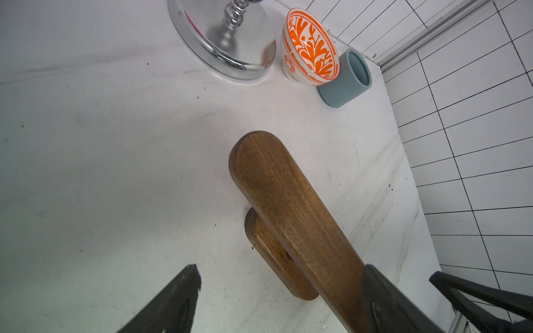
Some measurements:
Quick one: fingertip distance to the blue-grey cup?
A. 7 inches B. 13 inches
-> B
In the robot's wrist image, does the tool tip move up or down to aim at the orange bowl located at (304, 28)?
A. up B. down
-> A
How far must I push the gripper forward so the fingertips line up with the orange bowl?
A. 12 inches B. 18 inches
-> A
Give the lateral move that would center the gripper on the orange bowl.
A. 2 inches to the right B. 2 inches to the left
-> A
